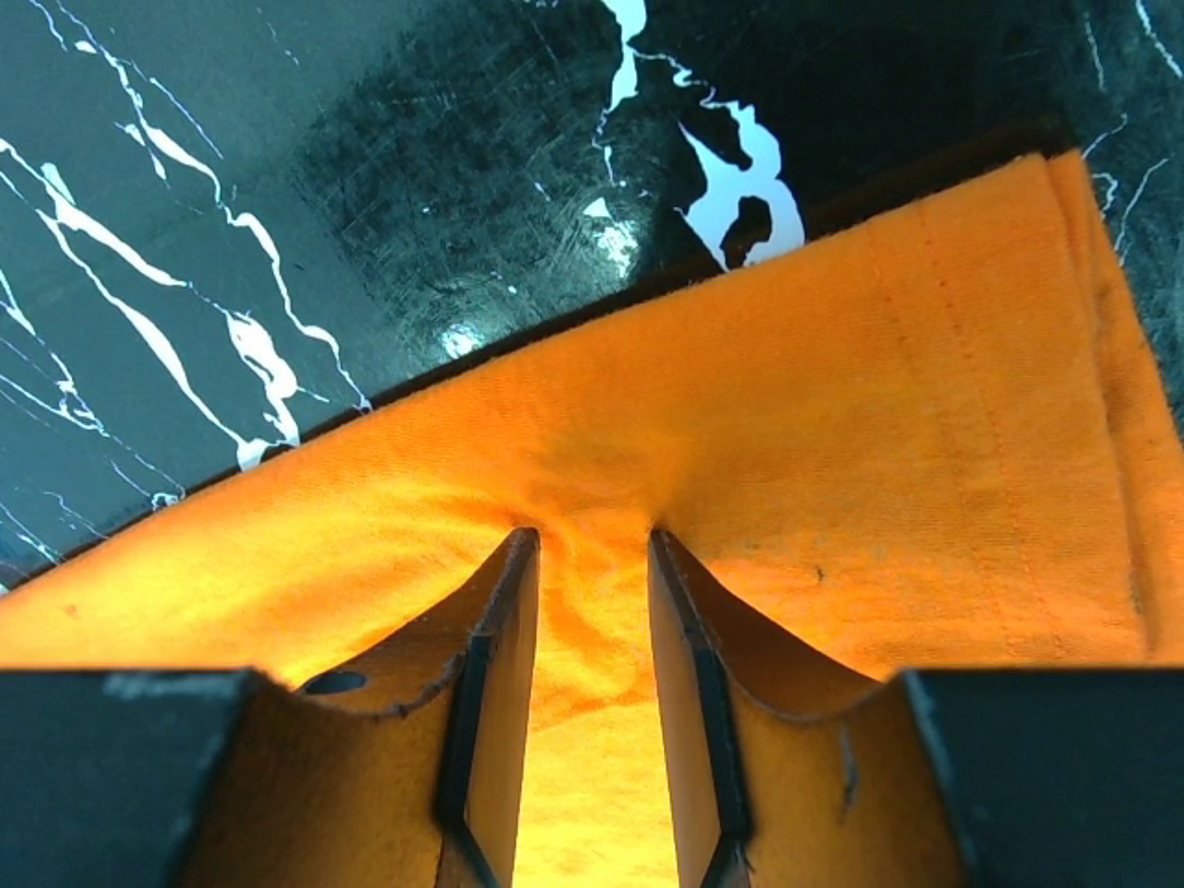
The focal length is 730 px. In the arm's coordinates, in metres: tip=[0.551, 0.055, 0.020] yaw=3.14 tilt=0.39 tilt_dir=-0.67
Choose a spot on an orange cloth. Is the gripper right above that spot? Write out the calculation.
Orange cloth: at (901, 424)
Spot straight below the gripper: (599, 527)
Offset right in the image ≈ 0.053 m
Offset up in the image ≈ 0.037 m
Image right, in the arm's axes = (cos(yaw), sin(yaw)) = (cos(3.14), sin(3.14)) = (-1.000, 0.002)
Image up, in the arm's axes = (-sin(yaw), cos(yaw)) = (-0.002, -1.000)
Move = offset right × image right + offset up × image up = 0.053 × (-1.000, 0.002) + 0.037 × (-0.002, -1.000) = (-0.053, -0.037) m
Target = tip + move = (0.551, 0.055) + (-0.053, -0.037) = (0.498, 0.018) m
Length of the move = √((-0.053)² + (-0.037)²) = 0.065 m
Lined up (within 0.02 m)? 0.065 ≥ 0.02, so no
